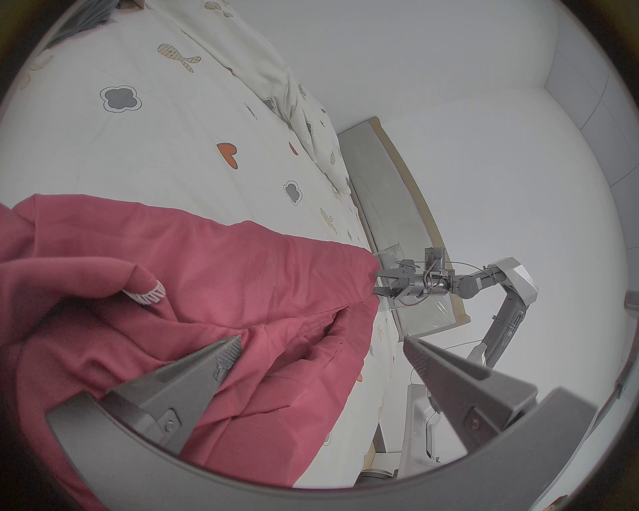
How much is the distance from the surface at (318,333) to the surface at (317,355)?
6.4 cm
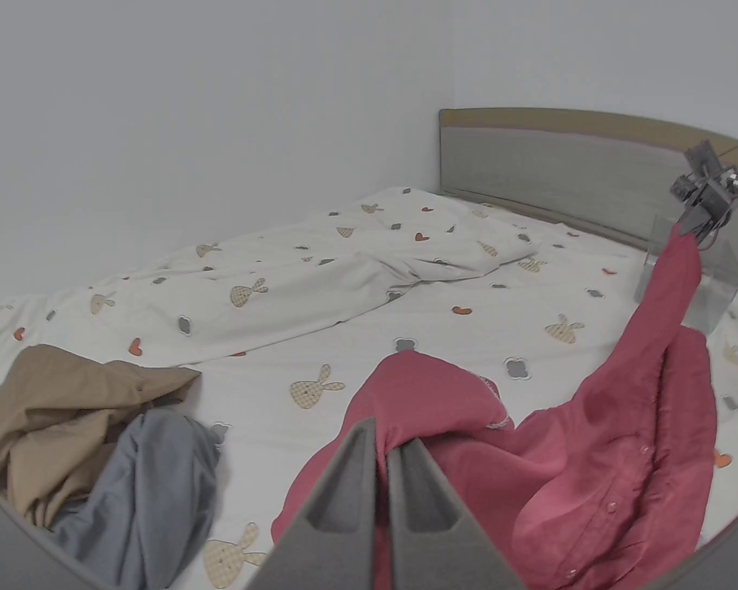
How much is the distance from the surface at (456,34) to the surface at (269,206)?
126.6 cm
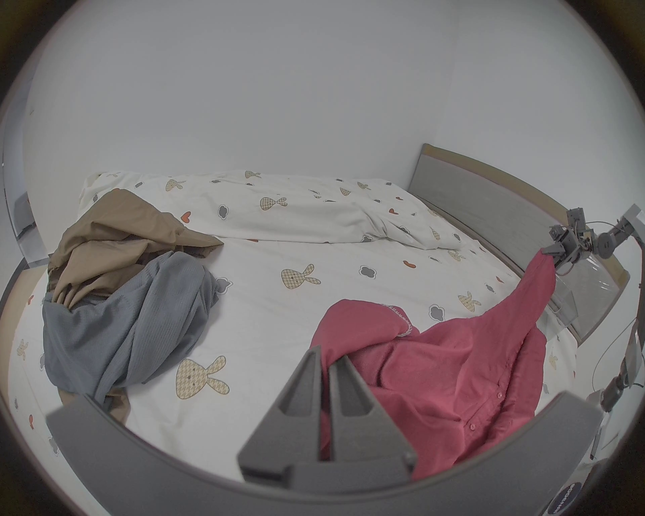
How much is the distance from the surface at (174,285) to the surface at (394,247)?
56.2 cm
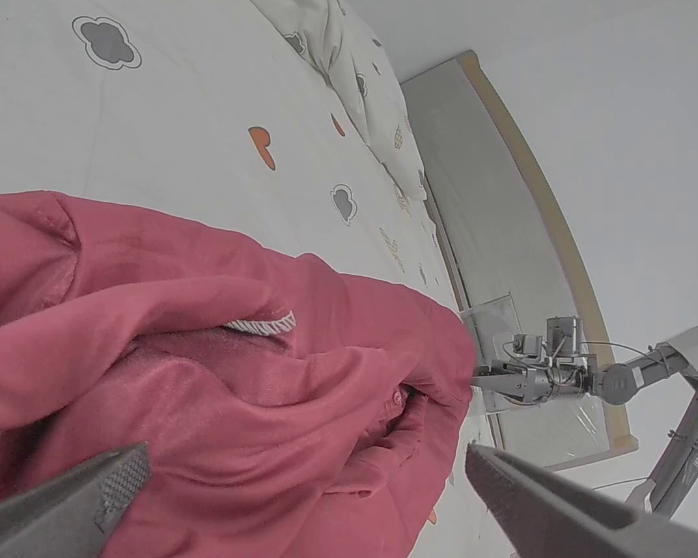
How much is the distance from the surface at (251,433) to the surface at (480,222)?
112.5 cm
